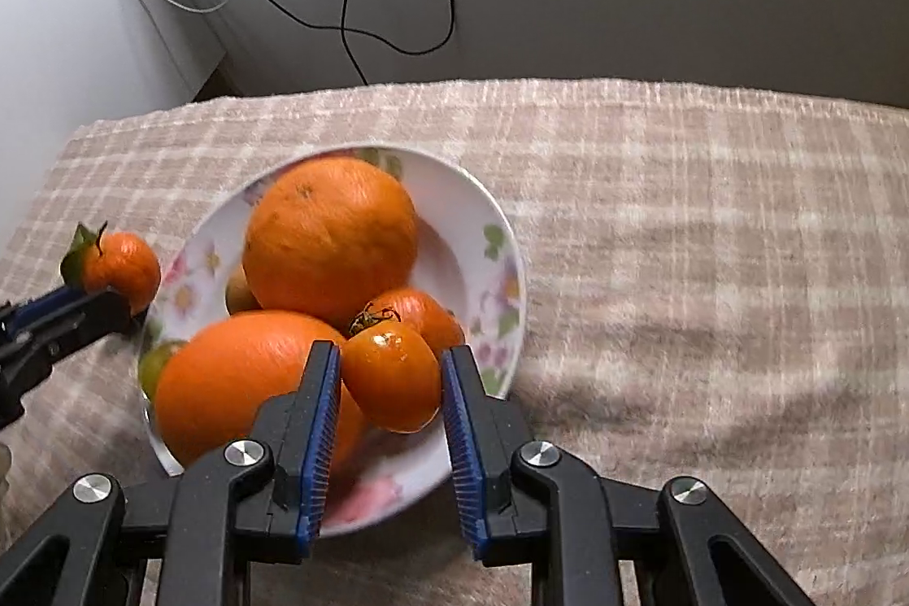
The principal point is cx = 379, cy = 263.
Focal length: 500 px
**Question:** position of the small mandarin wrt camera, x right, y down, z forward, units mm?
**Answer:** [13, 26, 166]

